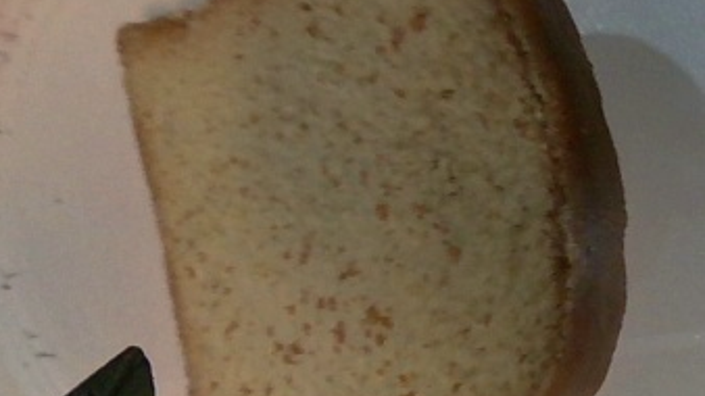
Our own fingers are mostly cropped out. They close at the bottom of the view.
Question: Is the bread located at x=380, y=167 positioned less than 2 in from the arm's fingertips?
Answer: no

